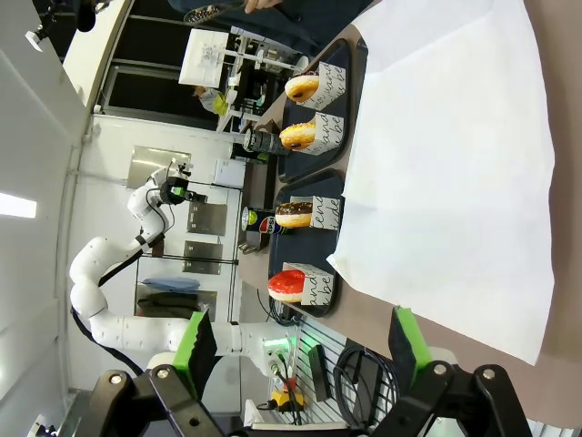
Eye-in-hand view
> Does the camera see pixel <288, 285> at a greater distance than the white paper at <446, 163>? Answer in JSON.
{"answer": true}
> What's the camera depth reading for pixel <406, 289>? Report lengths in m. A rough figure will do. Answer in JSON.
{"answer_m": 0.36}
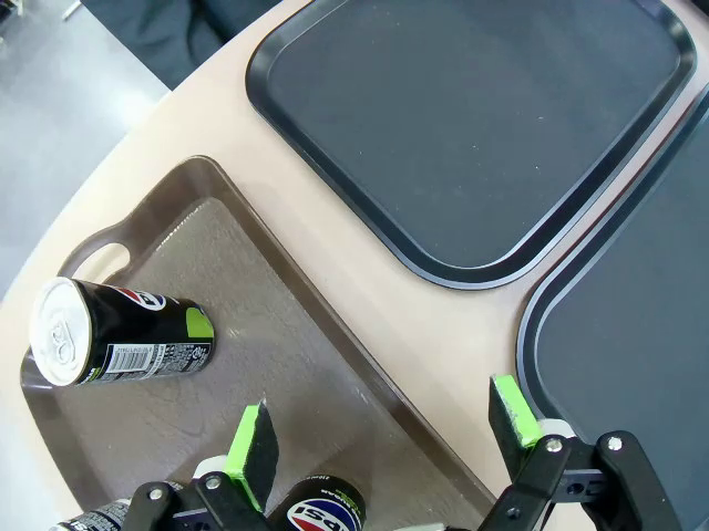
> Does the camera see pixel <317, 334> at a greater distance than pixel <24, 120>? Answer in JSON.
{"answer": false}
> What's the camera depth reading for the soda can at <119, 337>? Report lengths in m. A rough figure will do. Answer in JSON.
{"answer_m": 0.17}
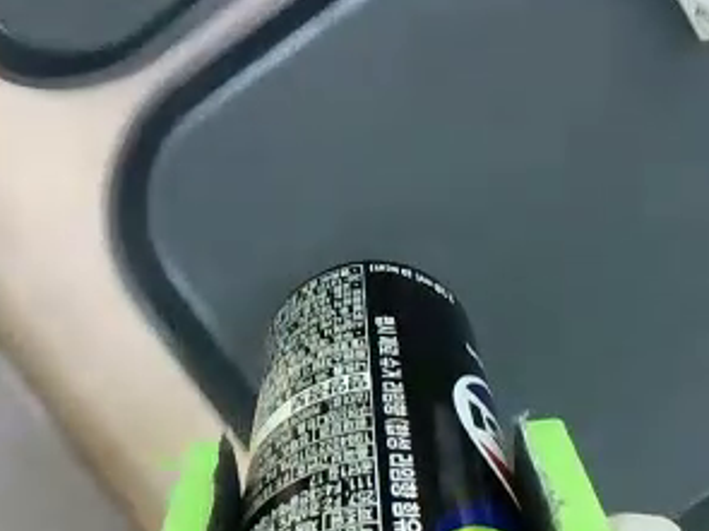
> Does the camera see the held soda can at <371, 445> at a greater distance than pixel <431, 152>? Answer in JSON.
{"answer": false}
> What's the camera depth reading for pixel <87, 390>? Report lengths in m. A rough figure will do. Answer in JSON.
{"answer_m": 0.33}
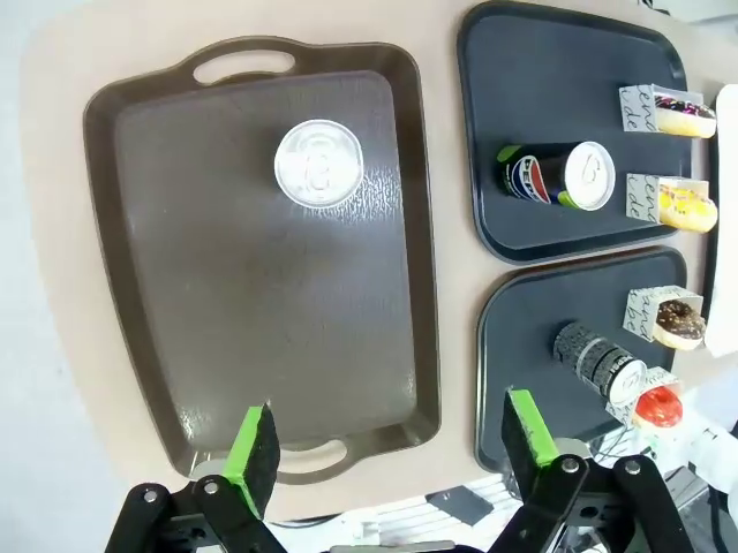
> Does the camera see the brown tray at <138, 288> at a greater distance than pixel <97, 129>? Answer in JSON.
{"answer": true}
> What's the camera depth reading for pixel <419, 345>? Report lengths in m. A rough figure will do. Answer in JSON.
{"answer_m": 0.41}
